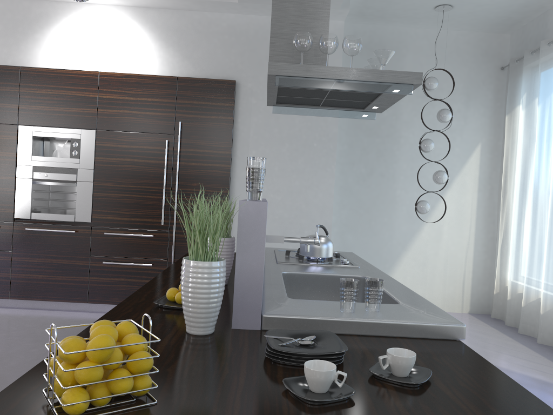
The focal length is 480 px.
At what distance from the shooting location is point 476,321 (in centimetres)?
560

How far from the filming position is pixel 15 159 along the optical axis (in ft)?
16.1

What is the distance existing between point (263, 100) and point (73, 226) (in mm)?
2366

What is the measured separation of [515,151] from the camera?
5558 millimetres

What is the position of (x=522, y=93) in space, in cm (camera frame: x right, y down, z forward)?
(280, -130, 546)

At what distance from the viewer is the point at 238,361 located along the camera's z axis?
1.34m

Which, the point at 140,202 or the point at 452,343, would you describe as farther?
the point at 140,202

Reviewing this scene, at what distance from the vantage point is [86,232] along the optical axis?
4.95 m

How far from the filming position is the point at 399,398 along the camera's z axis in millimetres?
1151

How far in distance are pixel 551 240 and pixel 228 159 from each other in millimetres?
3313

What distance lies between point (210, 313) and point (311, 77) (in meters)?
1.71

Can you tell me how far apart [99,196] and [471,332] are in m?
4.17

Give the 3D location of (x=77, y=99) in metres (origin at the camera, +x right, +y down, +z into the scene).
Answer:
(-2.04, -1.11, 4.92)

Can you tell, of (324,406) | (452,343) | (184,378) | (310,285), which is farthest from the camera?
(310,285)

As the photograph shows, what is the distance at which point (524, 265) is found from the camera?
523 cm

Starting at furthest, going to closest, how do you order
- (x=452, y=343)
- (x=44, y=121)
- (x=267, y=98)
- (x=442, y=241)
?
(x=442, y=241) → (x=44, y=121) → (x=267, y=98) → (x=452, y=343)

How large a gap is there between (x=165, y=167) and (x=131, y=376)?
4.07 m

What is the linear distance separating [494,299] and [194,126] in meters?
4.03

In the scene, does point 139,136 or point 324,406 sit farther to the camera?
point 139,136

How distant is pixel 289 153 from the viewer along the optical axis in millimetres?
5052

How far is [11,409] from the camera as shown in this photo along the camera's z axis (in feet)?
3.22

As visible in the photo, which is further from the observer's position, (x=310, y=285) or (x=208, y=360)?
(x=310, y=285)

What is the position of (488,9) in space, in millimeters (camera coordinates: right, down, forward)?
(2319, -2165, 5239)
